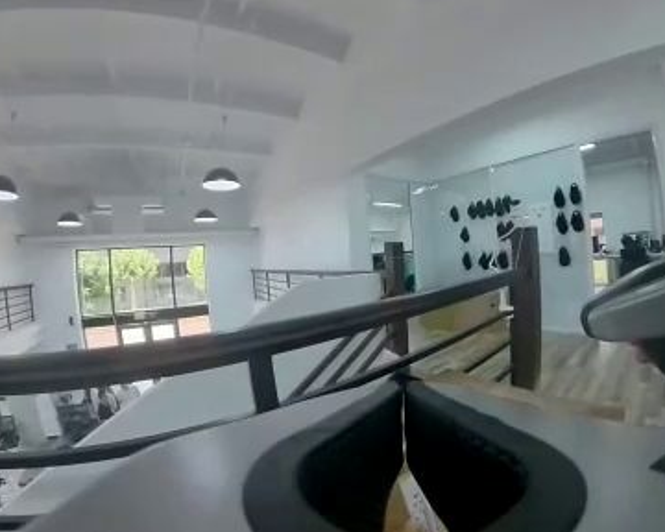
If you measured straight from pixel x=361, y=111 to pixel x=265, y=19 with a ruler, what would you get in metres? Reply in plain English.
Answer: I'd say 1.51 m.
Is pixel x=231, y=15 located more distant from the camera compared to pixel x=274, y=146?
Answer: no
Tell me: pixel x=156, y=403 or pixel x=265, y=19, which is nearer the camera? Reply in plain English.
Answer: Looks like pixel x=156, y=403.
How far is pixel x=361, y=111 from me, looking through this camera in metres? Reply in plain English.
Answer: Around 2.86 m.
